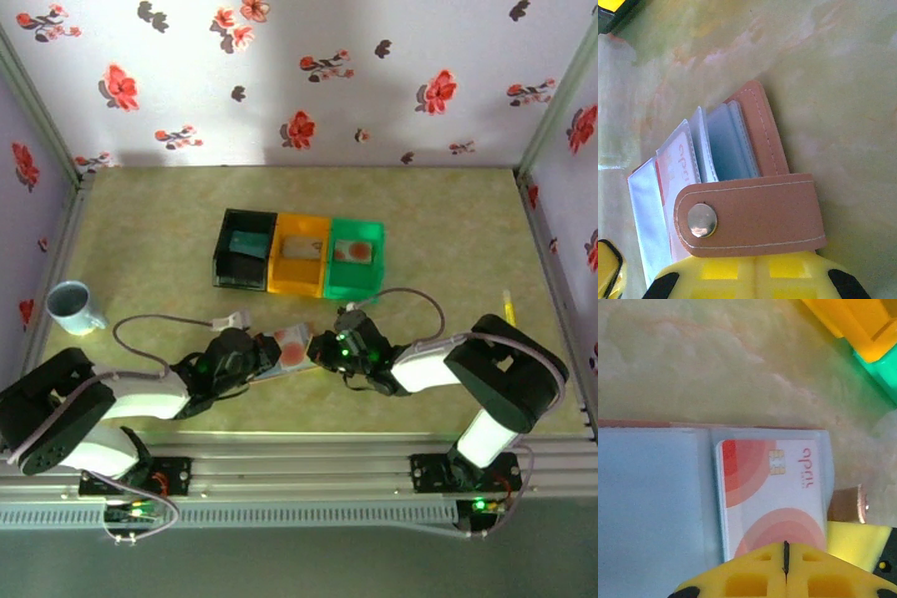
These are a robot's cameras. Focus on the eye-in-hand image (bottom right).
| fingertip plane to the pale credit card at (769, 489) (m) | 0.033 |
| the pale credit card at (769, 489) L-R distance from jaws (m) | left 0.008 |
